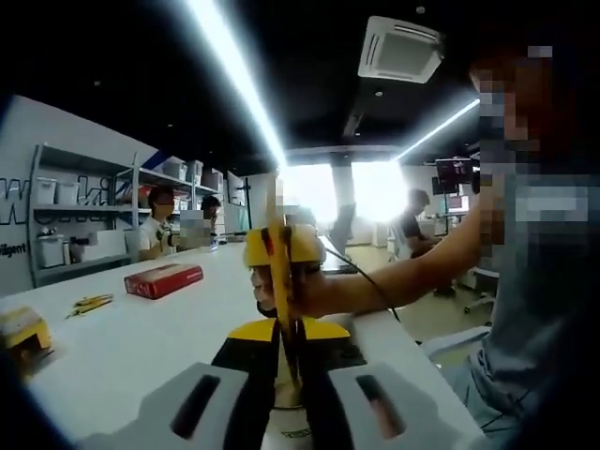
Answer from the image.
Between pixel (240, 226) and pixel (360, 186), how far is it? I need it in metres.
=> ~3.70 metres
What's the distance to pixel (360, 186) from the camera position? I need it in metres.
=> ~4.86 metres
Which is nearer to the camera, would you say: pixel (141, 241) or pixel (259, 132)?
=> pixel (141, 241)
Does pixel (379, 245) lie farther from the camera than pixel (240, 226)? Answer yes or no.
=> yes
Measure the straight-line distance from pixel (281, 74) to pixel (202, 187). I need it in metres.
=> ~2.60 metres
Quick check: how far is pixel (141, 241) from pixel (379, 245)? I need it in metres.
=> ~4.85 metres
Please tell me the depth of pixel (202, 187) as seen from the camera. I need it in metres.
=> ~3.62 metres
